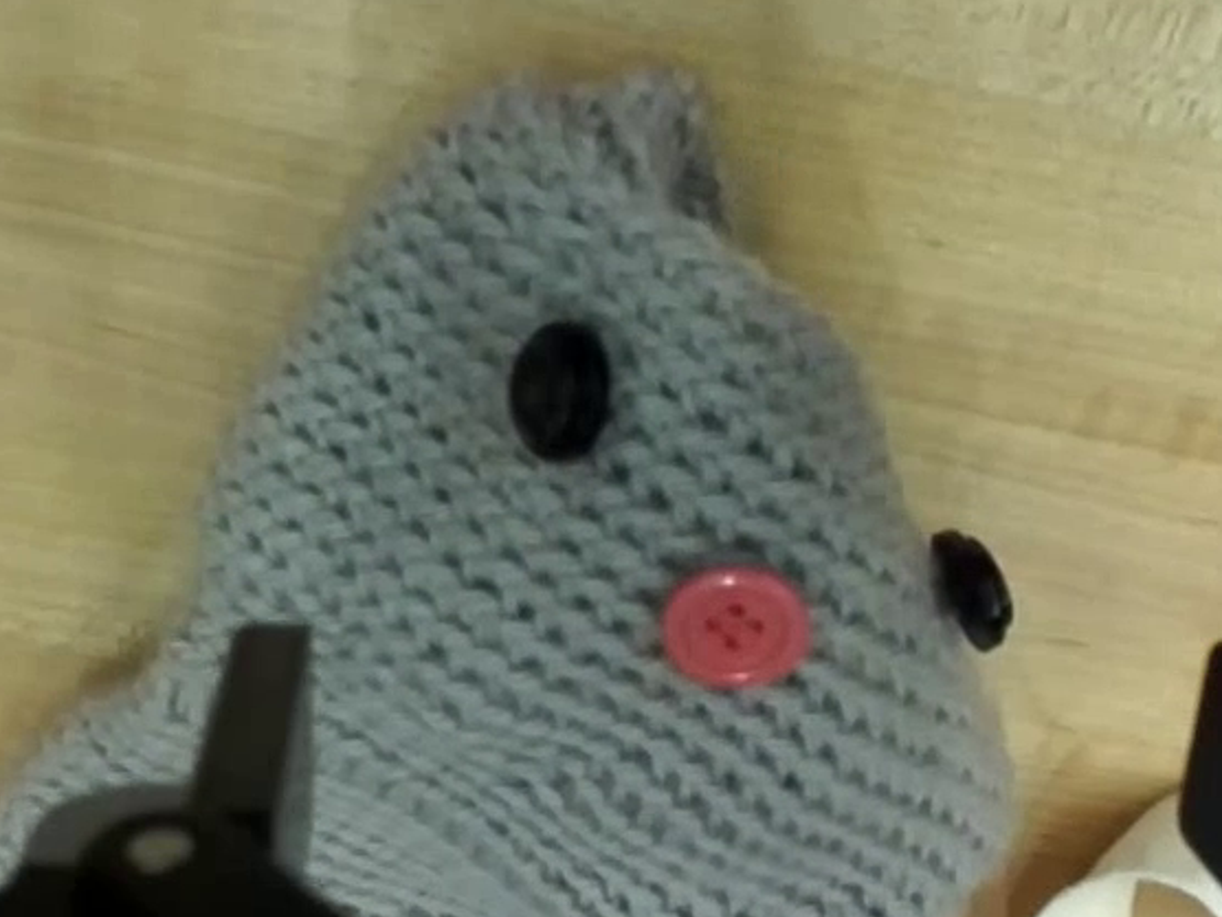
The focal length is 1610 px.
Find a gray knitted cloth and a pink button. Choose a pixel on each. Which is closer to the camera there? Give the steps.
Gray knitted cloth: at (671, 841), depth: about 24.1 cm
Pink button: at (739, 627), depth: about 21.0 cm
Compare the depths: 21.0 < 24.1
Closer to the camera: pink button
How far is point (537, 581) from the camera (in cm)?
22.0
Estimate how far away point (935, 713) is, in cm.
23.3
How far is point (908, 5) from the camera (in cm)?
22.2
